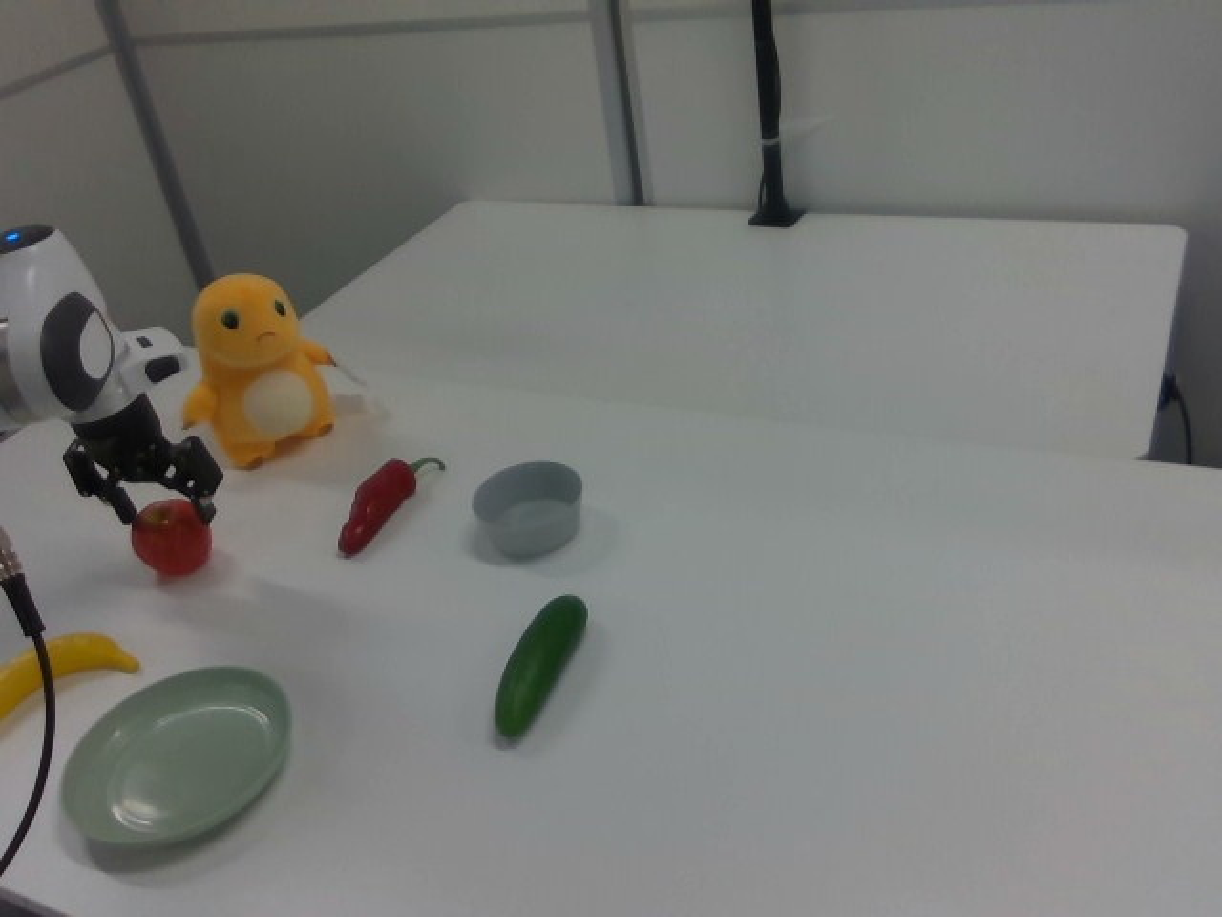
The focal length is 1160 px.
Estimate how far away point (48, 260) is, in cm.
99.7
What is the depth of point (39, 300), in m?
0.974
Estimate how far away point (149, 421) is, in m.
1.142
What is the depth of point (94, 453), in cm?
113.2
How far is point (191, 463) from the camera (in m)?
1.159
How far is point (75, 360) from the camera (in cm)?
96.8
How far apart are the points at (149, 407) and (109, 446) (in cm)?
5.4
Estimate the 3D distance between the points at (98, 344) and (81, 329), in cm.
2.8
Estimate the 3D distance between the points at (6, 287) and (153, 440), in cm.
22.2
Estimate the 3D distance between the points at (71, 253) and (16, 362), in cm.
13.1
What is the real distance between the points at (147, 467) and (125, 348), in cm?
13.3
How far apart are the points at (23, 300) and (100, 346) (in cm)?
7.0
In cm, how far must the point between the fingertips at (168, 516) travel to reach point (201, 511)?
5.4
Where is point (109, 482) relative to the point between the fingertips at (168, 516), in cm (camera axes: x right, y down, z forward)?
-4.1, -3.8, -5.2
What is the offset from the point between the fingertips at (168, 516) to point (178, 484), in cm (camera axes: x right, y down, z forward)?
3.2, -3.6, -5.9
